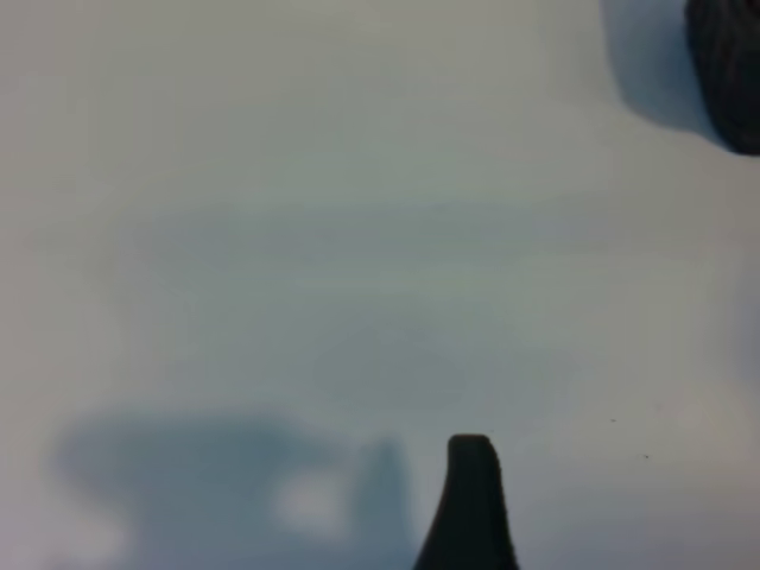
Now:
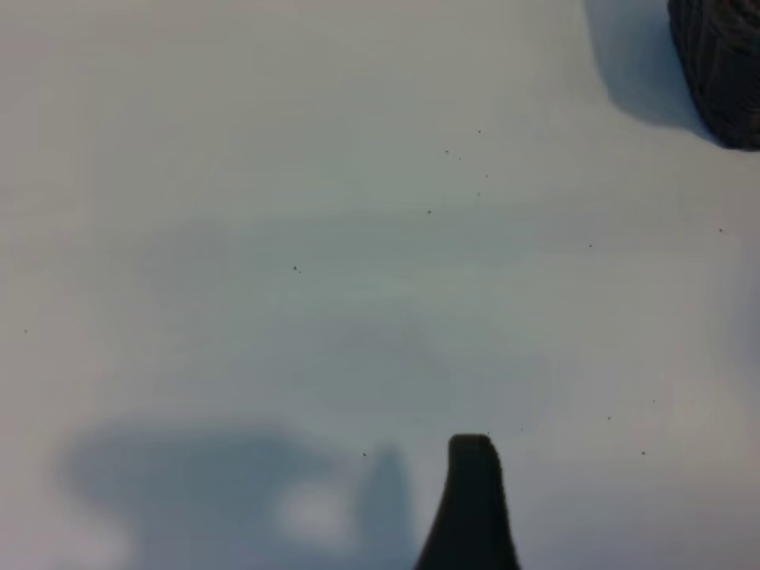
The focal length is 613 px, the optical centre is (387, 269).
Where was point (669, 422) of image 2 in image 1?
[669, 427]
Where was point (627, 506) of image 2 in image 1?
[624, 509]
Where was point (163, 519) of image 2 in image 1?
[159, 506]
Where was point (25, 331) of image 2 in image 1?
[26, 313]
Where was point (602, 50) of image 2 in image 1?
[616, 50]
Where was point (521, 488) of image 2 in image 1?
[519, 488]
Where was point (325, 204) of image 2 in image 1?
[332, 196]
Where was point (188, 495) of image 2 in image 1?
[185, 483]
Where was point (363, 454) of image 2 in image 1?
[362, 448]
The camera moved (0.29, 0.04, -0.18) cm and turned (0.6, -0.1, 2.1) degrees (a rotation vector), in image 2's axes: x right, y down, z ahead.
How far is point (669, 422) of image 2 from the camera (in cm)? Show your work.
In image 1: (669, 427)
Lens distortion: small
With the camera's turn undone = (669, 427) rotated by (-0.6, 0.1, -2.1) degrees = (677, 423)
Parallax in x = 677 - 669 = 8 px, too small to triangulate
Depth: about 28.7 cm
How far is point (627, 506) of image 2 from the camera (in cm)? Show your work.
In image 1: (624, 509)
Lens distortion: small
With the camera's turn undone = (624, 509) rotated by (-0.6, 0.1, -2.1) degrees = (635, 508)
Parallax in x = 635 - 627 = 8 px, too small to triangulate
Depth: about 27.3 cm
